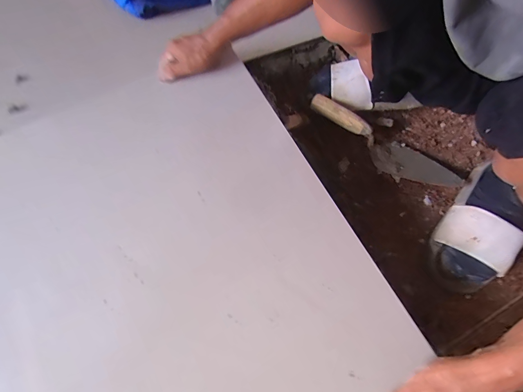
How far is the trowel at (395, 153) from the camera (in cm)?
56.4
